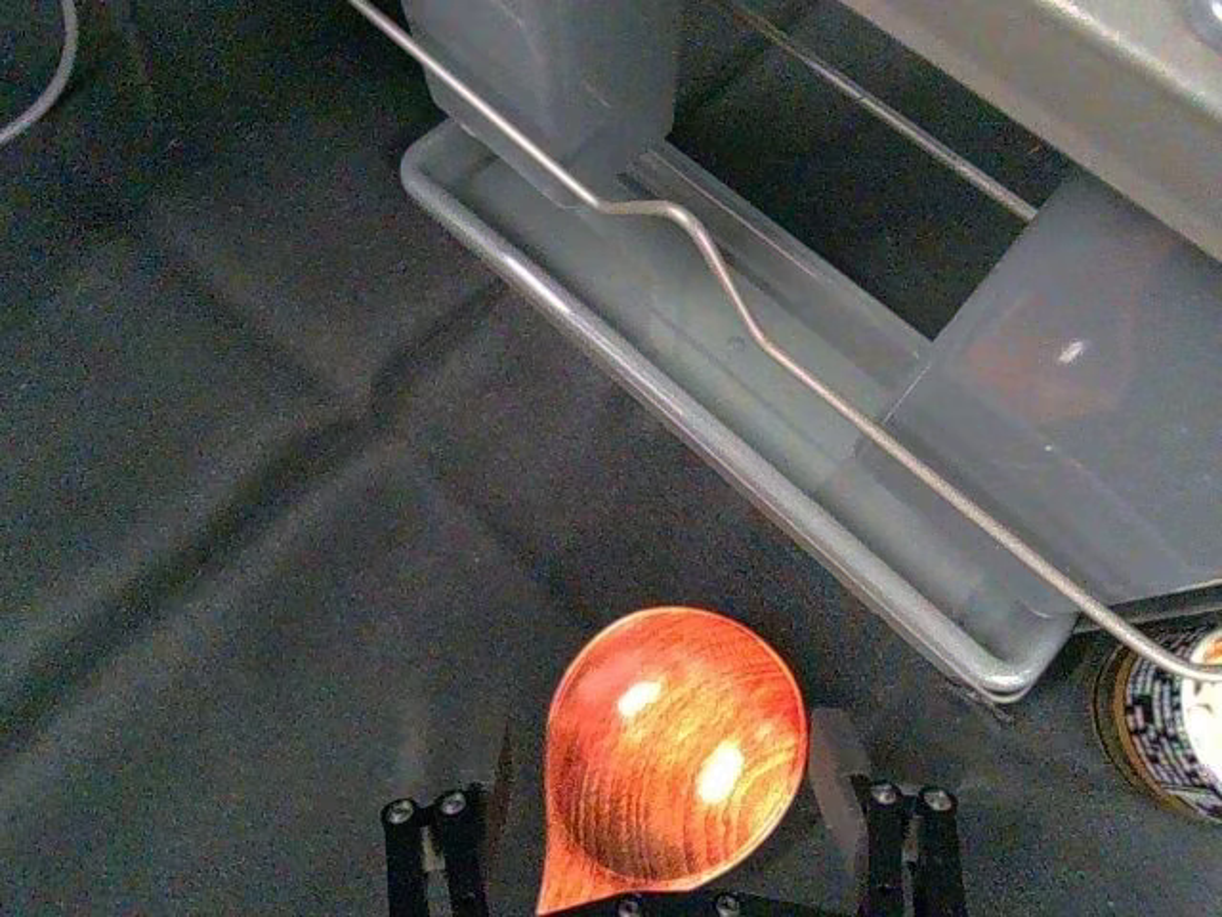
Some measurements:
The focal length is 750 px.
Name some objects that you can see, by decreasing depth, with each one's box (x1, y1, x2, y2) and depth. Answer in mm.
- dish drying rack: [349, 0, 1222, 703], 217 mm
- patterned can: [1094, 629, 1222, 823], 167 mm

